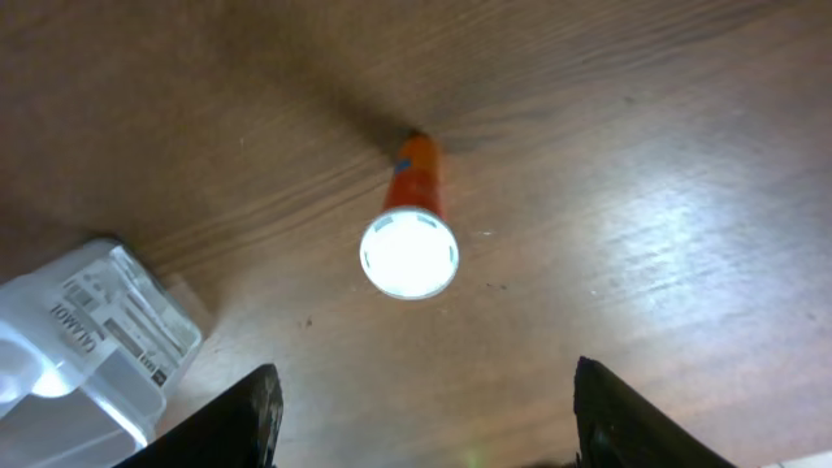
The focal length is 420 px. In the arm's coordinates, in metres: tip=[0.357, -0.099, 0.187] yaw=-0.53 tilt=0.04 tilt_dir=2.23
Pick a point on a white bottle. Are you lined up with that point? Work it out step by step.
White bottle: pixel (102, 338)
Going straight down, the gripper lands at: (419, 265)
Gap right in the picture: about -0.195 m
Gap up in the picture: about -0.094 m
Picture right, in the arm's axes = (cos(yaw), sin(yaw)) = (cos(-0.53), sin(-0.53)) = (0.863, -0.506)
Picture up, in the arm's axes = (-sin(yaw), cos(yaw)) = (0.506, 0.863)
Move = gap right * picture right + gap up * picture up = -0.195 * (0.863, -0.506) + (-0.094) * (0.506, 0.863) = (-0.216, 0.018) m
New position = tip + move = (0.357, -0.099) + (-0.216, 0.018) = (0.141, -0.081) m
Distance to move = sqrt((-0.216)^2 + 0.018^2) = 0.217 m
Lined up (within 0.02 m)? 0.217 >= 0.02, so no
